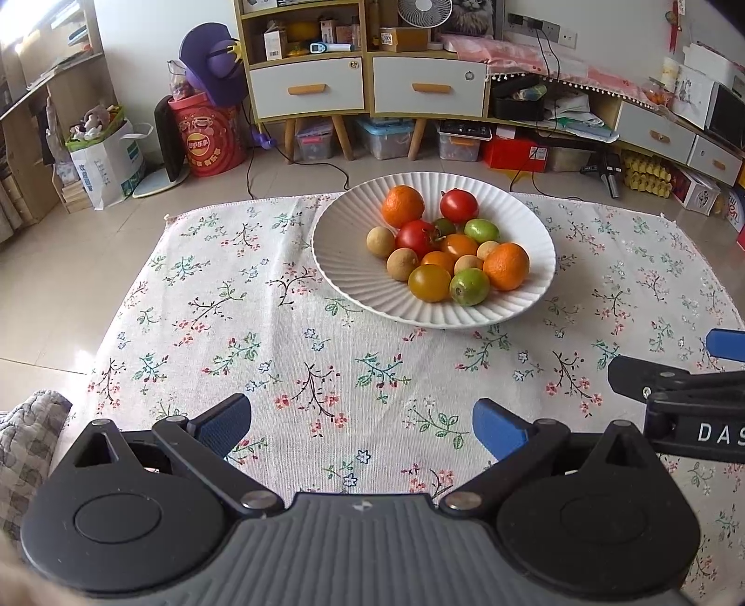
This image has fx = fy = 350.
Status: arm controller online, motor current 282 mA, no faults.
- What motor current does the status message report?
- The reported motor current is 282 mA.
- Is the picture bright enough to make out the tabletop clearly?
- Yes, it's brightly lit
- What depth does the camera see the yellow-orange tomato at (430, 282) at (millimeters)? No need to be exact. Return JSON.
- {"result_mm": 243}
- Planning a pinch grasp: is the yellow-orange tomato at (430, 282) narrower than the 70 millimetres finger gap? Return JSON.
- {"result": true}
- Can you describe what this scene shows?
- A white fluted dish holding colorful round fruits and tomatoes sits on a table covered with a floral cloth. Black gripper jaws with blue pads reach in from the bottom, and part of another device shows at the right. Behind the table is a cluttered room with shelves, drawers and storage boxes along the wall.
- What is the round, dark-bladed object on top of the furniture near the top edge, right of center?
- A small fan
